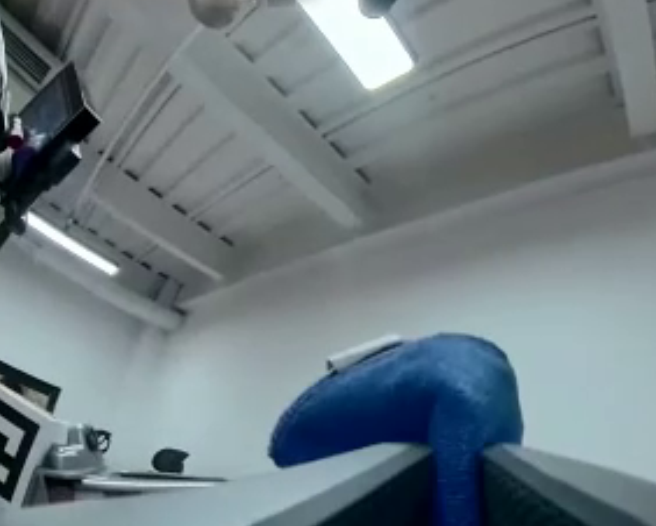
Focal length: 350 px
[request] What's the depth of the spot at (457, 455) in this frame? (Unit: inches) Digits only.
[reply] 3.7
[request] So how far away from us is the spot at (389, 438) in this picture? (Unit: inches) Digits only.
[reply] 4.5
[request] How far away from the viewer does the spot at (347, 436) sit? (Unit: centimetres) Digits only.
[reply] 12.4
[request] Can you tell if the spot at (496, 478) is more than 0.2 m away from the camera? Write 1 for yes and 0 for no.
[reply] 0
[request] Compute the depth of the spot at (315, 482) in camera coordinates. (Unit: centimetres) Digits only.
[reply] 7.6
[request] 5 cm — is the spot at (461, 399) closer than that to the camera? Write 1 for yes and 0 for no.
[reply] 0
